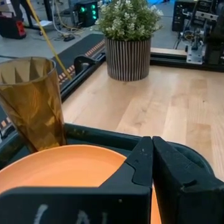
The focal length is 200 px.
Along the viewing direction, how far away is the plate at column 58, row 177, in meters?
0.299m.
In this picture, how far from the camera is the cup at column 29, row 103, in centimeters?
25.9cm.
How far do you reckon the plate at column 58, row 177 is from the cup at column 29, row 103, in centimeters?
11.9cm.
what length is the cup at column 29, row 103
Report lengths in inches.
5.5in.
